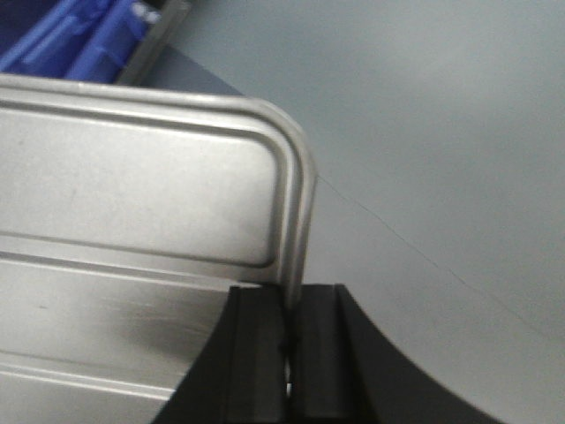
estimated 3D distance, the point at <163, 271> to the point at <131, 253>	1.0 cm.
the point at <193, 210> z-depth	11.3 cm.
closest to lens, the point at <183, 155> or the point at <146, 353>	The point at <183, 155>.
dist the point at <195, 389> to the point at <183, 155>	6.4 cm.
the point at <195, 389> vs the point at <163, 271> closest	The point at <195, 389>.
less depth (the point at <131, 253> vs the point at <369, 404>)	The point at <369, 404>.
